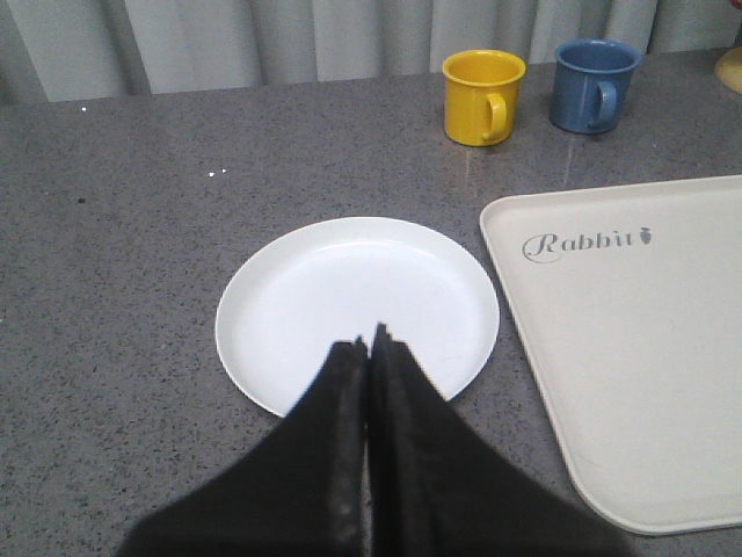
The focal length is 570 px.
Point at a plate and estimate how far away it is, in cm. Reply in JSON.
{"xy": [339, 277], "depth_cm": 42.4}
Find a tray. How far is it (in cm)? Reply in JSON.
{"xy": [622, 275], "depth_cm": 40.5}
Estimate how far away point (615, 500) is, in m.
0.29
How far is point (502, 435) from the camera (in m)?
0.32
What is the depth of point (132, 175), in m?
0.55
